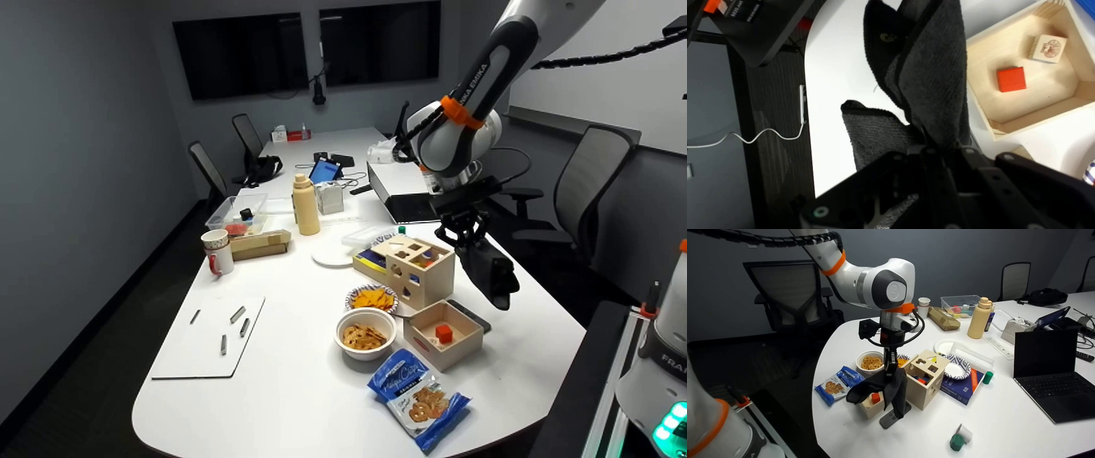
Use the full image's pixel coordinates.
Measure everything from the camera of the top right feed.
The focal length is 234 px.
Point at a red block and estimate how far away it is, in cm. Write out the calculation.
Location: (1011, 79)
Opposite edges: (1009, 68), (1012, 91)
Apparent size = √((1012 - 1009)² + (91 - 68)²) = 23 px
Actual size ≈ 3.0 cm
Distance = focal length × actual size / apparent size = 234 × 3.0 / 23 = 30.5 cm
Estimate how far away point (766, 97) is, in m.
1.466
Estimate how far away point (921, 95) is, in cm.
13.1
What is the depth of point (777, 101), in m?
1.441
